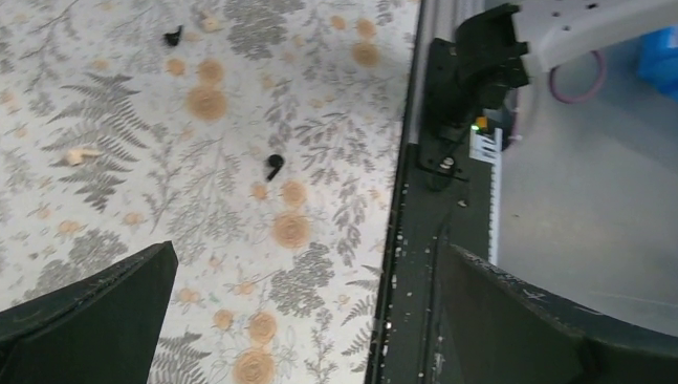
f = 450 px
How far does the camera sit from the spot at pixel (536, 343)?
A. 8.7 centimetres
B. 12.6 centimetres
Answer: A.
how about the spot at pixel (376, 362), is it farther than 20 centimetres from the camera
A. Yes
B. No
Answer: A.
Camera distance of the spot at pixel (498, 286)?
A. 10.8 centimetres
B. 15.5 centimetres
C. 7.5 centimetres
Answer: A.
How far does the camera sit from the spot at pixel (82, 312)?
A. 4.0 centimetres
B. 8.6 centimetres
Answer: B.
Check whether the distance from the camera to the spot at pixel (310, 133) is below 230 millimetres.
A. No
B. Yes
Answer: A.
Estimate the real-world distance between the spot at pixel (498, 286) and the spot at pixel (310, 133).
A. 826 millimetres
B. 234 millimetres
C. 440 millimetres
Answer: C.
